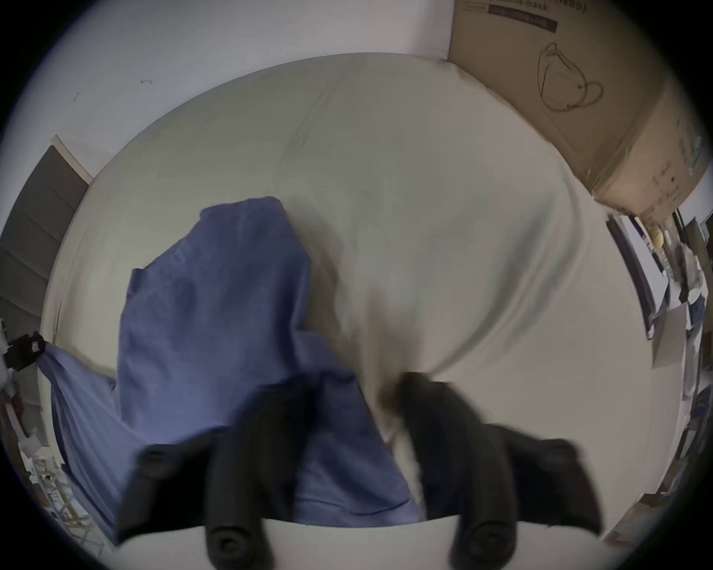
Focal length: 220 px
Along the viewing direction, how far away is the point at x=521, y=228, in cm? Around 12.4 centimeters
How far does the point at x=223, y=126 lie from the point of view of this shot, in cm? Around 20.0 centimeters
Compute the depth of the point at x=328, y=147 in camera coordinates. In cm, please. Around 15.7 centimeters
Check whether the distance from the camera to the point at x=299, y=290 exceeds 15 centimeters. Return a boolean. False
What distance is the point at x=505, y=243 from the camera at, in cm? Around 12.0 centimeters
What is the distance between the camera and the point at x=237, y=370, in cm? Around 8.6 centimeters
